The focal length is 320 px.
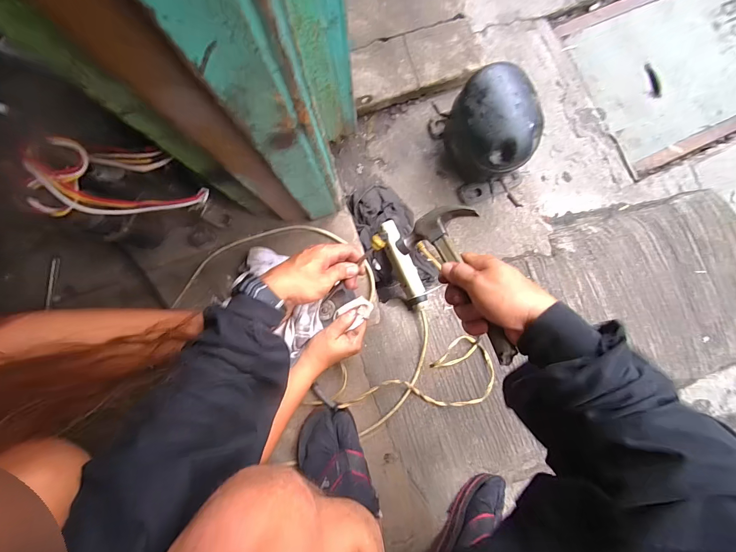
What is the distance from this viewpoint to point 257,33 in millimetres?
178

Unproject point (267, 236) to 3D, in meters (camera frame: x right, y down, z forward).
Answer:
(-0.184, -0.073, 0.583)

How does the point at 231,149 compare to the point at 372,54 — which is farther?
the point at 372,54

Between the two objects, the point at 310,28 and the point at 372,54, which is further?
the point at 372,54

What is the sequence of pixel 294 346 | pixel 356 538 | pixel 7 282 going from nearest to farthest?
pixel 356 538 < pixel 294 346 < pixel 7 282

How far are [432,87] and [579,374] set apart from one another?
647mm

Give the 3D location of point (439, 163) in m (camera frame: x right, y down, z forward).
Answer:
(0.155, -0.244, 0.694)

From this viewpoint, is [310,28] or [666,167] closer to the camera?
[310,28]

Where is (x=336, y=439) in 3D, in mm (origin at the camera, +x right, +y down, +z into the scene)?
(-51, 268, 523)

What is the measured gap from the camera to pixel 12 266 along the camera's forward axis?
56.5 cm

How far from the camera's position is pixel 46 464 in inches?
10.61

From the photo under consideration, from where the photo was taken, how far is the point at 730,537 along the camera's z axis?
200 millimetres

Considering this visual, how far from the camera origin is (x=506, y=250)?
0.69 metres

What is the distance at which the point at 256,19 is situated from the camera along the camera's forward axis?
0.561 feet

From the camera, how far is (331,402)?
0.55 metres

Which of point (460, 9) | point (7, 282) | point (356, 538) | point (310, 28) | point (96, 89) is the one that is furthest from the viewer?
point (460, 9)

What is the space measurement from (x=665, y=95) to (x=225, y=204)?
1.29 m

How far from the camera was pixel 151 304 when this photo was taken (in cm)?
58.9

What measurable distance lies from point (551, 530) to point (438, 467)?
1.068ft

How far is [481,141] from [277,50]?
17.44 inches

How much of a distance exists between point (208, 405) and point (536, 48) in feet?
3.76

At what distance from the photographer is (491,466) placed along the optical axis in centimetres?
61.2

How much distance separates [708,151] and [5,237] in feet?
5.52
